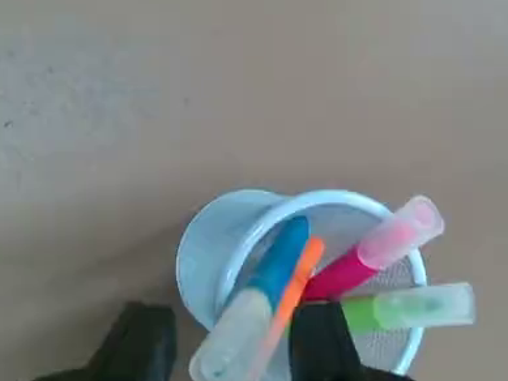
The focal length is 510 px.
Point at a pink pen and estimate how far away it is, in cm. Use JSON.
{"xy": [415, 225], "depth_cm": 19.2}
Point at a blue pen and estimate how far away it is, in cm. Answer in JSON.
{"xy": [221, 363], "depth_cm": 15.0}
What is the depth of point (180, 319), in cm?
26.4
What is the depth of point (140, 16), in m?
0.259
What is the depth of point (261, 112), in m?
0.283
